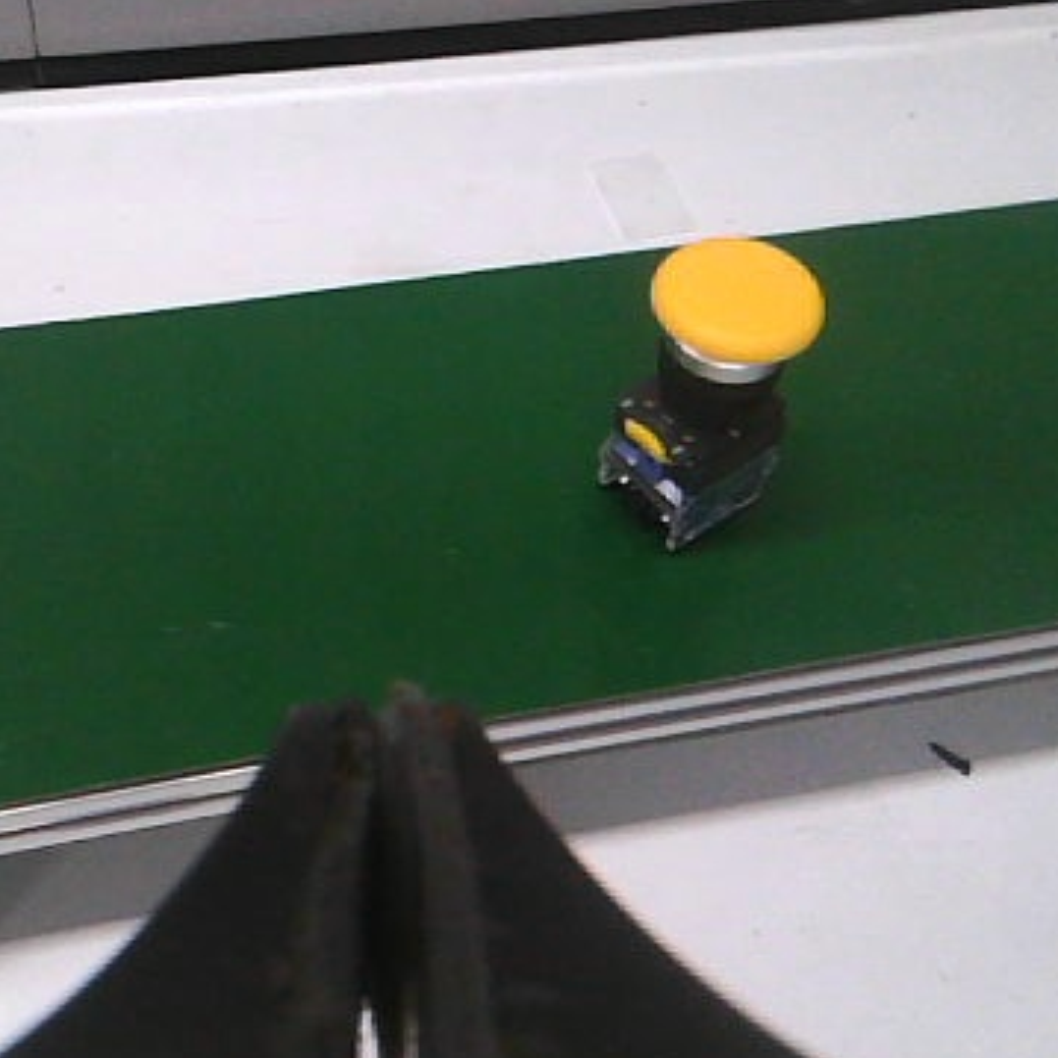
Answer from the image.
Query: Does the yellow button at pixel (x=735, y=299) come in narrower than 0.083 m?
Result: yep
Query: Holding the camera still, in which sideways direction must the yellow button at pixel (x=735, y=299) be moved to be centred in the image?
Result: left
